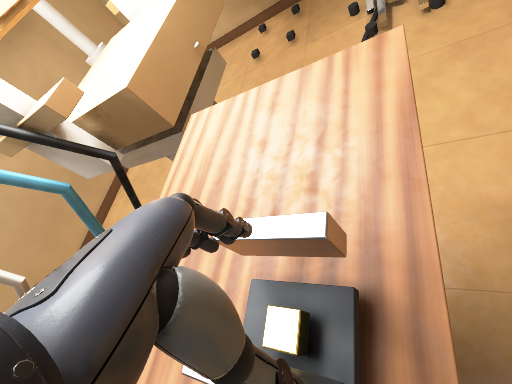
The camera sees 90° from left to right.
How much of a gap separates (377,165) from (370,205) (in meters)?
0.057

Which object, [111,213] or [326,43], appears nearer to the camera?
[326,43]

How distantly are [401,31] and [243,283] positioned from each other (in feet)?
1.555

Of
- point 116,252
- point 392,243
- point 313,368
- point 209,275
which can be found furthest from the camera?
point 209,275

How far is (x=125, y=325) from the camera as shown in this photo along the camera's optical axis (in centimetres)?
7.0

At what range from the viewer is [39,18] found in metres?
2.310

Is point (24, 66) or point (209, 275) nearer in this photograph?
point (209, 275)

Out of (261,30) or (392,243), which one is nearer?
(392,243)

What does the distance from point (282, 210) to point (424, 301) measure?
199mm

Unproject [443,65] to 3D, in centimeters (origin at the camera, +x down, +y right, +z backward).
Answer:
(-63.0, 93.3, -126.4)

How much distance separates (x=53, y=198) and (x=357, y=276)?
2.717m

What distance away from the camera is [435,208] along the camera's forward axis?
988 millimetres

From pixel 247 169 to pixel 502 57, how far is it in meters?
1.397

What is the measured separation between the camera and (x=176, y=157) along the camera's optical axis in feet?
2.098

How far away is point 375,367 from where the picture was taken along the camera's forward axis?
0.236 meters

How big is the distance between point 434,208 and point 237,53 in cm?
244.2

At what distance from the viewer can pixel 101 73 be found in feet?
3.130

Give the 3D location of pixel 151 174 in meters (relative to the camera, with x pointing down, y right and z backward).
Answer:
(-0.169, -1.009, -2.453)

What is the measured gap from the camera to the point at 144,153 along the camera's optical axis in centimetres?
110.2

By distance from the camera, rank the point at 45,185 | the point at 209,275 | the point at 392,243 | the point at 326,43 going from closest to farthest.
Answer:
the point at 392,243
the point at 209,275
the point at 45,185
the point at 326,43

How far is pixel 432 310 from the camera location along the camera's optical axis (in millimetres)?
233

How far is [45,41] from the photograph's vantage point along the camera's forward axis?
2.327 meters

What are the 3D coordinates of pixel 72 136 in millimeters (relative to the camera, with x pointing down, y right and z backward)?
(-169, -558, -773)
